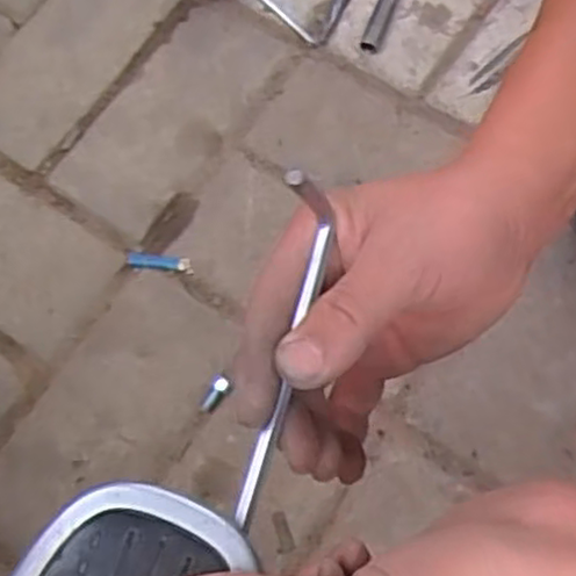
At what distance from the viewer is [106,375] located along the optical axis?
20.92 inches

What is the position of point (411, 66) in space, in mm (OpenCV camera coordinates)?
(92, -164, 586)

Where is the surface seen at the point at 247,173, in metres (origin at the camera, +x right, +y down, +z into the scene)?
(-0.028, -0.082, 0.572)

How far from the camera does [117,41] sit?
61.0 cm

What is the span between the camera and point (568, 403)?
19.95 inches

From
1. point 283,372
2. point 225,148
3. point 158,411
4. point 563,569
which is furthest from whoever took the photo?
point 225,148

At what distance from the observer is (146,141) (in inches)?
22.79

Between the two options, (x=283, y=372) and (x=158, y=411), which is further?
(x=158, y=411)

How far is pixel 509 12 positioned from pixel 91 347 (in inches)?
15.48

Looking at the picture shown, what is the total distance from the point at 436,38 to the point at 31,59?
1.005 feet

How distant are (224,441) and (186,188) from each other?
0.581 feet

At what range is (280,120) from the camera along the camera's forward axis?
58.0 cm

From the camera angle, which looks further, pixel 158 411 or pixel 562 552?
pixel 158 411

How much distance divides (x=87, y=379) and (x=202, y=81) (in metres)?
0.228

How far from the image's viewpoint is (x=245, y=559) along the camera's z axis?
0.243 m

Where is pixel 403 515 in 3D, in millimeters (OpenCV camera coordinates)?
(69, 134, 492)

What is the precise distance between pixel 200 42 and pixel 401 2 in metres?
0.155

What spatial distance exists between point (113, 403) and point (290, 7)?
319 millimetres

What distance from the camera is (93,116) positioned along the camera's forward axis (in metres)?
0.590

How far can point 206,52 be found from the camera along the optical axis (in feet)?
1.950

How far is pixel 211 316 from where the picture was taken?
0.540 meters

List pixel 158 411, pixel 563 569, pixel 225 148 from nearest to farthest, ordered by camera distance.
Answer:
pixel 563 569, pixel 158 411, pixel 225 148

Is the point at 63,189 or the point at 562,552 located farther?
the point at 63,189
